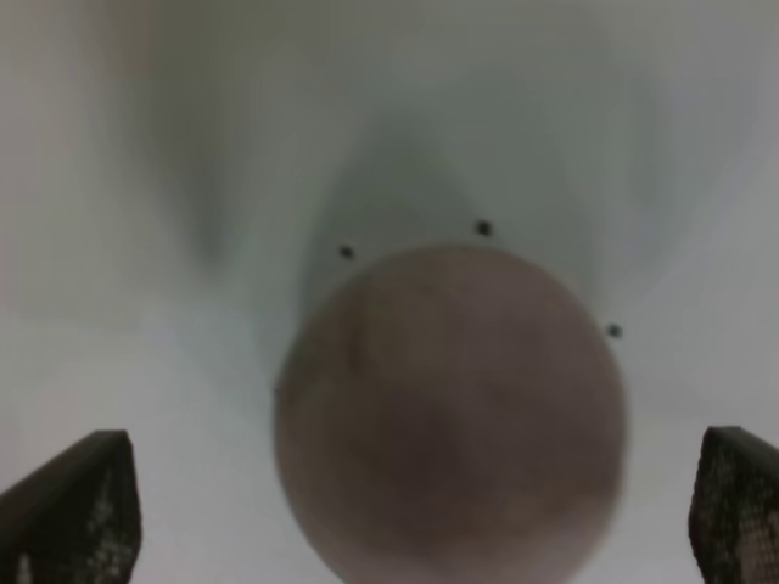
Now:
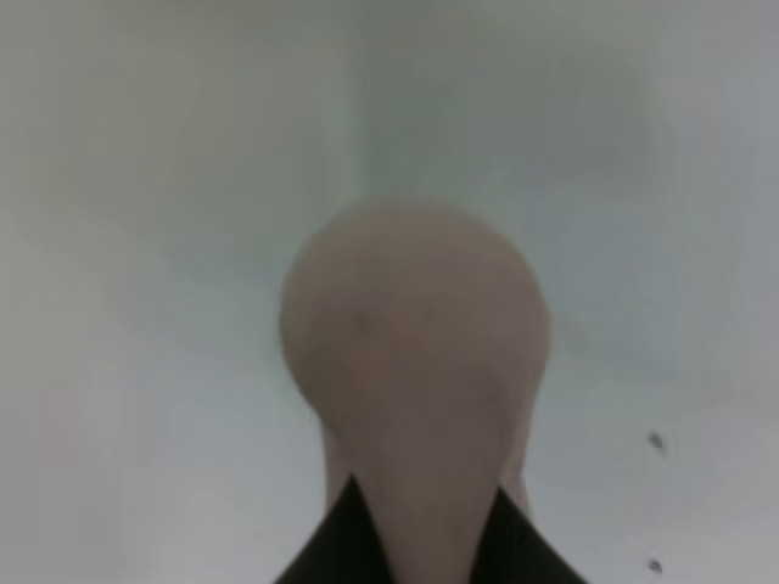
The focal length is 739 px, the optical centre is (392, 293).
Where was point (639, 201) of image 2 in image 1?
[602, 70]
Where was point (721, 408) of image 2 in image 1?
[685, 303]
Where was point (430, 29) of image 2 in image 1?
out of view
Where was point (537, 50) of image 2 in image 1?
out of view
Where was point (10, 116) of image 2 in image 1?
out of view
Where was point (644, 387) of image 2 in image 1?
[604, 281]
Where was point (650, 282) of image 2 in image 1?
[613, 164]
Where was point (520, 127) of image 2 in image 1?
out of view
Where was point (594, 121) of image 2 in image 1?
out of view
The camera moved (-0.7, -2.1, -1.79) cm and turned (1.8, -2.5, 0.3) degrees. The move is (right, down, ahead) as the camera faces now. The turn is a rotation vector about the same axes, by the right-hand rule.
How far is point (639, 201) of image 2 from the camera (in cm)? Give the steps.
Match in image 1: (602, 70)
Lens distortion: small
With the camera's turn undone = (602, 70) rotated by (-1.8, 2.5, -0.3) degrees = (634, 91)
Disparity in y = 91 - 201 = -110 px
Pixels from centre = 91 - 293 = -202 px
Depth = (focal length · move down - pixels from centre · move ahead) / disparity = (739 · (-2.1) - (-202) · (-1.79)) / (-110) = (-1551.9 - 361.58) / (-110) = -1913.48 / (-110) = 17.4 cm
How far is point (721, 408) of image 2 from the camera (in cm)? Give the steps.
Match in image 1: (685, 303)
Lens distortion: small
With the camera's turn undone = (685, 303) rotated by (-1.8, 2.5, -0.3) degrees = (723, 325)
Disparity in y = 325 - 408 = -83 px
Pixels from centre = 325 - 293 = 32 px
Depth = (focal length · move down - pixels from centre · move ahead) / disparity = (739 · (-2.1) - 32 · (-1.79)) / (-83) = (-1551.9 - (-57.28)) / (-83) = -1494.62 / (-83) = 18.0 cm
